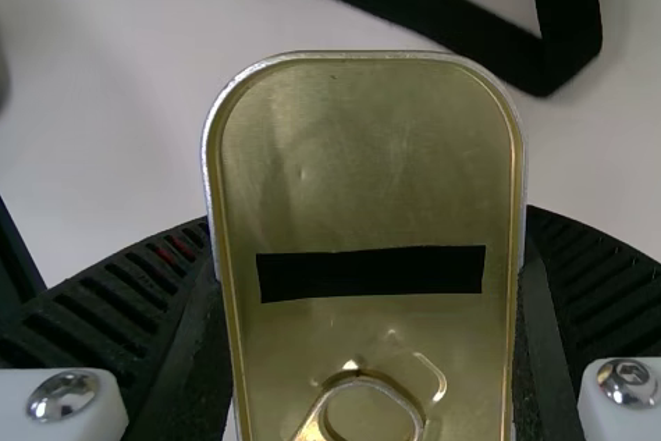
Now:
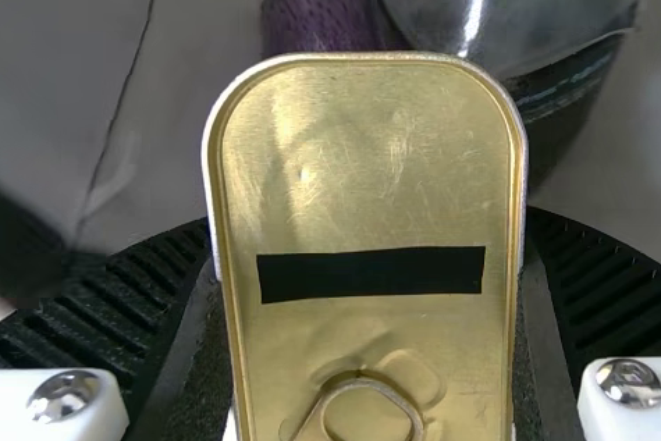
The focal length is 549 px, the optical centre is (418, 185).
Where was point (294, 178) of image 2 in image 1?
moved
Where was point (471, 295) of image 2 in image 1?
moved
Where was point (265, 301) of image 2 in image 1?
moved
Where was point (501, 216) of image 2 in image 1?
moved
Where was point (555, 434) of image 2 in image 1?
on the gripper
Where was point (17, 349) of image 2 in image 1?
on the gripper
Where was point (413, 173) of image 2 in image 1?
moved
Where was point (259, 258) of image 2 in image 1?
moved
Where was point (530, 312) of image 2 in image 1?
on the gripper
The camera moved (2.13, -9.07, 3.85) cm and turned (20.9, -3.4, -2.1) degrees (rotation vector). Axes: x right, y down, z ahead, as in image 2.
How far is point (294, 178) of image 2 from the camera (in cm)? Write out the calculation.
In image 1: it moved, so can't triangulate
Depth ≈ 9.5 cm
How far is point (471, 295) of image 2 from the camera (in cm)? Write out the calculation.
In image 1: it moved, so can't triangulate
Depth ≈ 10.0 cm
